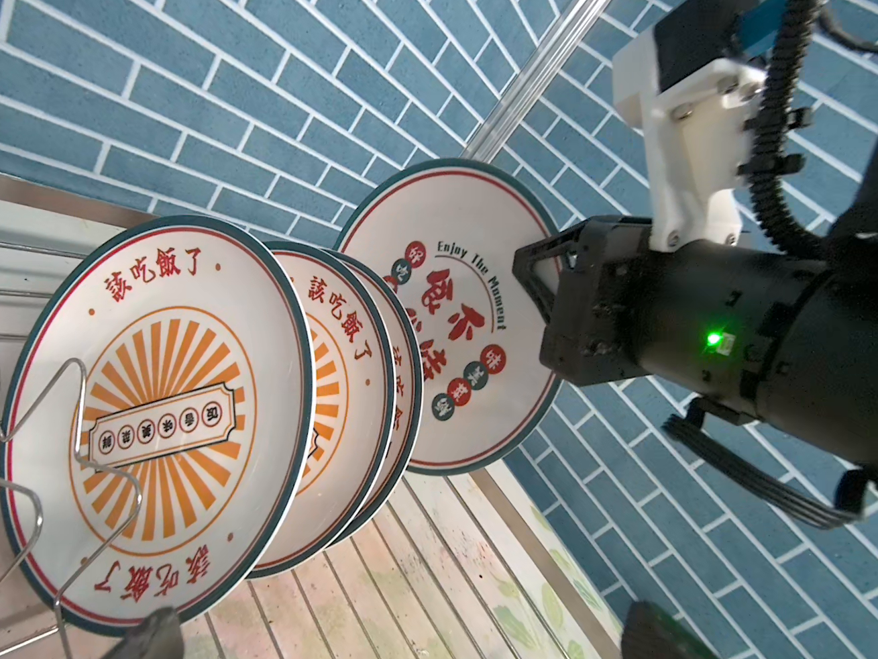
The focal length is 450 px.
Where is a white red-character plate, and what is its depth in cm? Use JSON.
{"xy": [439, 231], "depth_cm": 32.6}
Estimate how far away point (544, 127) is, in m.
0.71
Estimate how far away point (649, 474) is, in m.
0.62
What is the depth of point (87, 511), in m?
0.22
